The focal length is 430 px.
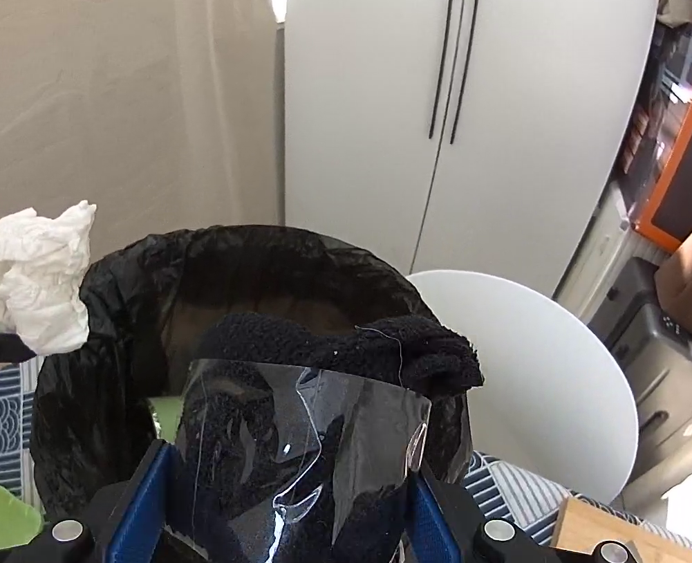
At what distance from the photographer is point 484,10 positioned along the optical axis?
88.3cm

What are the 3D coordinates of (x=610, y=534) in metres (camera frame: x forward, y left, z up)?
(0.304, -0.275, -0.228)

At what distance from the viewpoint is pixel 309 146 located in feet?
4.411

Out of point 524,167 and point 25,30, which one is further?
point 524,167

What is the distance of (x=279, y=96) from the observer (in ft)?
4.099

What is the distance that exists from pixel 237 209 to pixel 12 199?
29.57 inches

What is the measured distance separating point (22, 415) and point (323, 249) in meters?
0.368

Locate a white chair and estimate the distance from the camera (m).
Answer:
(542, 365), 0.458 m

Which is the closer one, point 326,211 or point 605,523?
point 605,523

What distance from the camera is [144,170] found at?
2.602 feet

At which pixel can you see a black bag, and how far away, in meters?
(245,251), 0.299 meters

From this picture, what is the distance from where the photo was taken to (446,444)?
16.8 centimetres

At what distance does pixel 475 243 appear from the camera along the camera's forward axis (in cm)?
133.9

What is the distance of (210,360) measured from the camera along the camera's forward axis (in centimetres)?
9.8

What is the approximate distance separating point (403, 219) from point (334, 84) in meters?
0.485

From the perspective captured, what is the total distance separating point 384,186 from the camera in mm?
1343

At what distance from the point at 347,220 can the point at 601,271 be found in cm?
85.3

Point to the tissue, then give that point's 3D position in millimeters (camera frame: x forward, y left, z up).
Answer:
(37,282), at (134, 119, 3)

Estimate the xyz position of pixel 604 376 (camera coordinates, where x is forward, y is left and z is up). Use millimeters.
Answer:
(411, -299, -94)

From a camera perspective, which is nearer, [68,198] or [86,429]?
[86,429]
